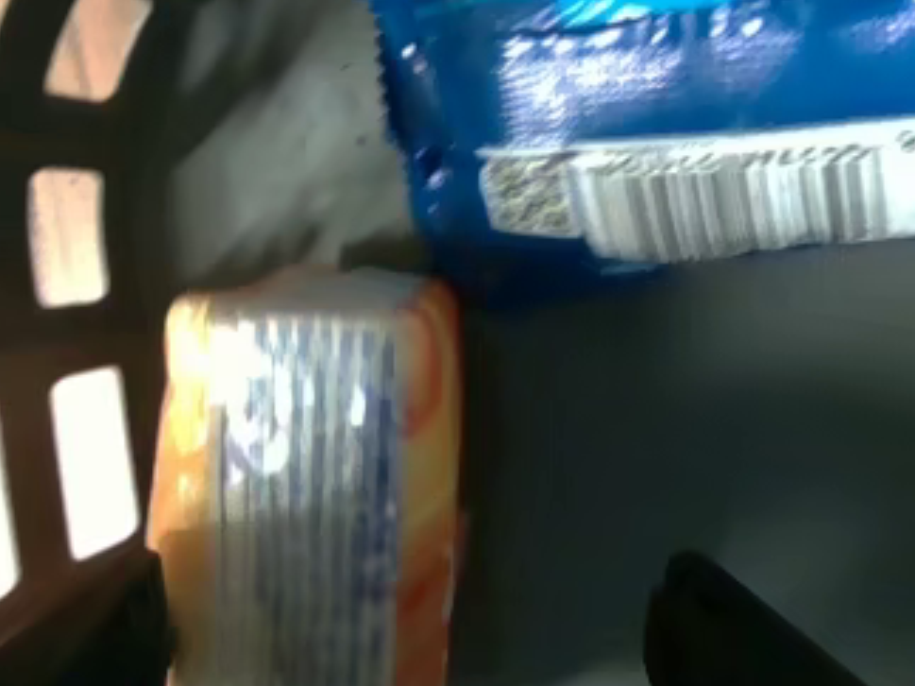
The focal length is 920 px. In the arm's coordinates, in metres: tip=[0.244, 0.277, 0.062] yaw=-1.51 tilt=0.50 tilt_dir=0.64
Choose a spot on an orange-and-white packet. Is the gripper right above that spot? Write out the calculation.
Orange-and-white packet: at (313, 531)
Spot straight below the gripper: (394, 603)
Gap right in the picture ≈ -0.008 m
Gap up in the picture ≈ 0.007 m
Picture right, in the arm's axes = (cos(yaw), sin(yaw)) = (cos(-1.51), sin(-1.51)) = (0.061, -0.998)
Picture up, in the arm's axes = (-sin(yaw), cos(yaw)) = (0.998, 0.061)
Move = gap right · picture right + gap up · picture up = -0.008 · (0.061, -0.998) + 0.007 · (0.998, 0.061) = (0.006, 0.008) m
New position = tip + move = (0.244, 0.277) + (0.006, 0.008) = (0.250, 0.285) m
Distance to move = √(0.006² + 0.008²) = 0.010 m
Lined up (within 0.02 m)? 0.010 < 0.02, so yes
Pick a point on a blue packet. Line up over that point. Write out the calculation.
Blue packet: at (822, 18)
Spot straight below the gripper: (394, 603)
Gap right in the picture ≈ 0.040 m
Gap up in the picture ≈ 0.059 m
Picture right, in the arm's axes = (cos(yaw), sin(yaw)) = (cos(-1.51), sin(-1.51)) = (0.061, -0.998)
Picture up, in the arm's axes = (-sin(yaw), cos(yaw)) = (0.998, 0.061)
Move = gap right · picture right + gap up · picture up = 0.040 · (0.061, -0.998) + 0.059 · (0.998, 0.061) = (0.061, -0.036) m
New position = tip + move = (0.244, 0.277) + (0.061, -0.036) = (0.305, 0.241) m
Distance to move = √(0.061² + (-0.036)²) = 0.071 m
Lined up to begin with (within 0.02 m)? 0.071 ≥ 0.02, so no
